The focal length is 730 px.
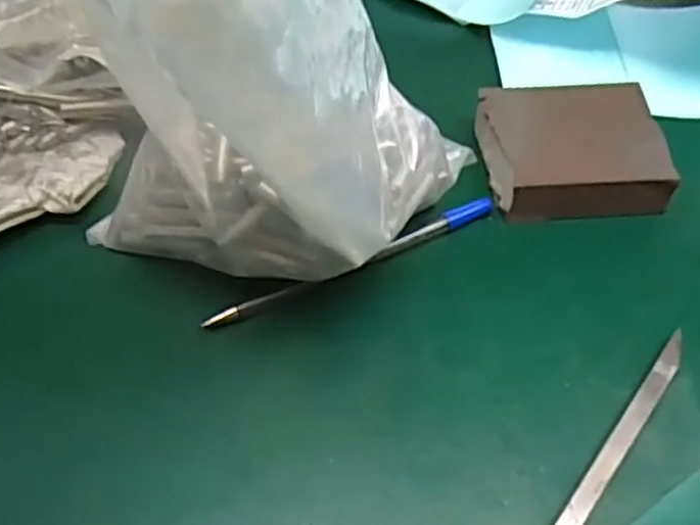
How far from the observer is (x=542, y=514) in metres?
0.257

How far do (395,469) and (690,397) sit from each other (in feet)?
0.386

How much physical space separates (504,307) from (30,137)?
0.248 metres

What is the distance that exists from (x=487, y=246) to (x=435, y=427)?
93mm

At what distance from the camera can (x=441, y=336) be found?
308mm

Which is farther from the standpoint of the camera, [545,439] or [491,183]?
[491,183]

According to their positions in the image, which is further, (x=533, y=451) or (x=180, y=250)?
(x=180, y=250)

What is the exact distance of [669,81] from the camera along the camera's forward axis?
397mm

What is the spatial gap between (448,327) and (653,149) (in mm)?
130

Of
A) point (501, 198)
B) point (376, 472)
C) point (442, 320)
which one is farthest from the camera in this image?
point (501, 198)

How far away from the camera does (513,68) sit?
1.378 feet

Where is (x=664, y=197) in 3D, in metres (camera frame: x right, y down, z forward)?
(0.144, -0.030, 0.332)

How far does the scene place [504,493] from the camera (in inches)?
10.36

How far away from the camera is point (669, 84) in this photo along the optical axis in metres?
0.397

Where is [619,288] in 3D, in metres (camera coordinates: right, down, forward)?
(0.117, 0.011, 0.315)

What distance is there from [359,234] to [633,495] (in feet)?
0.447

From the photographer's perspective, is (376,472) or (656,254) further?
(656,254)

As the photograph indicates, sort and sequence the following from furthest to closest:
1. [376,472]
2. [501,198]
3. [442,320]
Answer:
[501,198] → [442,320] → [376,472]

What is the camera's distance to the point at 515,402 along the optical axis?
286 millimetres

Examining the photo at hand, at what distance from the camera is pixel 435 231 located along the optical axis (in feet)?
1.107

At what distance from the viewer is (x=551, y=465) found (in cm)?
26.8

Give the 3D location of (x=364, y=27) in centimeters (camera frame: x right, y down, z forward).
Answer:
(0.5, -8.5, 26.4)

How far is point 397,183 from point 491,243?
0.233ft
